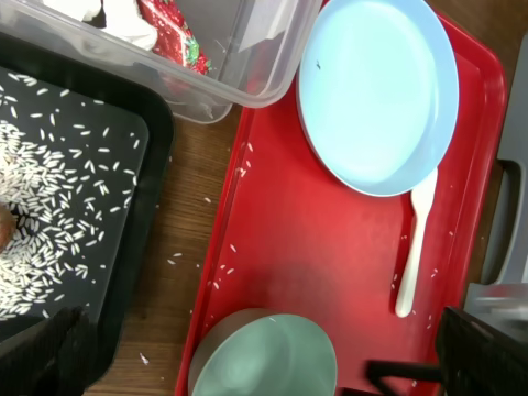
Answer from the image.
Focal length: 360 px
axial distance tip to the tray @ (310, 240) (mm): 196
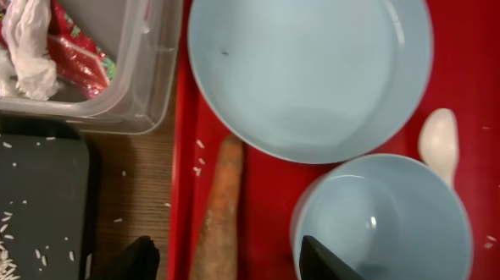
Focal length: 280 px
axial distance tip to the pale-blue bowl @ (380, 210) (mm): 106
